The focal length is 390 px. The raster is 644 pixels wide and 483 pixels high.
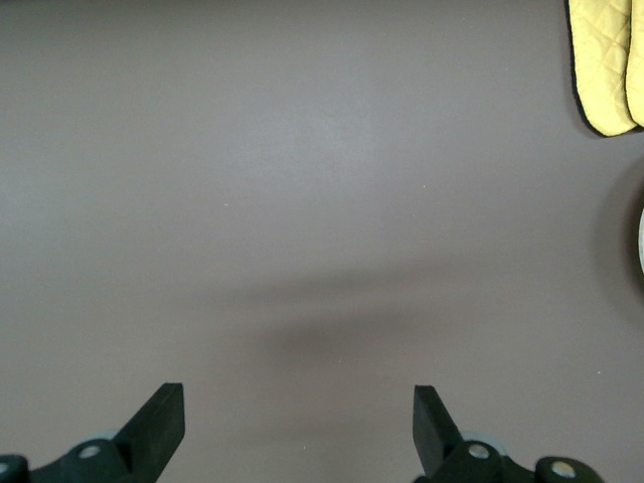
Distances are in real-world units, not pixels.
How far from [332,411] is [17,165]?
1.905 ft

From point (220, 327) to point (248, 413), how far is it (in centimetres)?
14.0

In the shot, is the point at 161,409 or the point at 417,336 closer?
the point at 161,409

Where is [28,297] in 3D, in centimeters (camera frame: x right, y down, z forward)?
(-44.2, 7.7, 57.6)

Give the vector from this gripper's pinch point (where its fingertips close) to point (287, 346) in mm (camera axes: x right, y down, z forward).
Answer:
(-46, 87, 413)

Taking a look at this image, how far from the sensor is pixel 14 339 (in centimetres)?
58.4

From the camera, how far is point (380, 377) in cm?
58.1

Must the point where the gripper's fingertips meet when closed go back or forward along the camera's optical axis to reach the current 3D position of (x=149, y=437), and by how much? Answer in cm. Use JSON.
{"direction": "back", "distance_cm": 4.3}

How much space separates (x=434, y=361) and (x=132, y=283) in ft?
1.510

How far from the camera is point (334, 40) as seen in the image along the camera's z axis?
52.3 cm

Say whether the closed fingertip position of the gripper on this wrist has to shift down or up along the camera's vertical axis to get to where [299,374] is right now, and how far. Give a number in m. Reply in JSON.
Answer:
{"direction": "down", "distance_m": 0.131}

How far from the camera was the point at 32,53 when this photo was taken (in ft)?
1.746

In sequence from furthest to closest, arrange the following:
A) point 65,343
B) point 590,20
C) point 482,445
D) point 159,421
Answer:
point 65,343
point 590,20
point 159,421
point 482,445

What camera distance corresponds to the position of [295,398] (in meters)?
0.588

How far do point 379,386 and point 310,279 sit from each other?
194 mm

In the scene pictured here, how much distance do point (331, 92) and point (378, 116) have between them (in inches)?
2.86

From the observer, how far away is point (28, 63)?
53.4 centimetres

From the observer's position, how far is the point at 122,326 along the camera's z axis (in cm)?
57.9

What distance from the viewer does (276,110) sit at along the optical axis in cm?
53.6

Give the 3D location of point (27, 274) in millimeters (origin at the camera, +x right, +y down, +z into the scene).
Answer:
(-440, 42, 571)

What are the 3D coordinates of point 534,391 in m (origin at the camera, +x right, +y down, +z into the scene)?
(0.315, 0.219, 0.580)

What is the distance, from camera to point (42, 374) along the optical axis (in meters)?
0.591

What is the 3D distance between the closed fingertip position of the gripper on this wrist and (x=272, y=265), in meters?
0.405

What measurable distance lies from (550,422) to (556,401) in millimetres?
33

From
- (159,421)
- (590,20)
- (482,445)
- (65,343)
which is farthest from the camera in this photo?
(65,343)

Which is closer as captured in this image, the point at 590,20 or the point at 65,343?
the point at 590,20

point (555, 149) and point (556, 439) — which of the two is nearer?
point (555, 149)
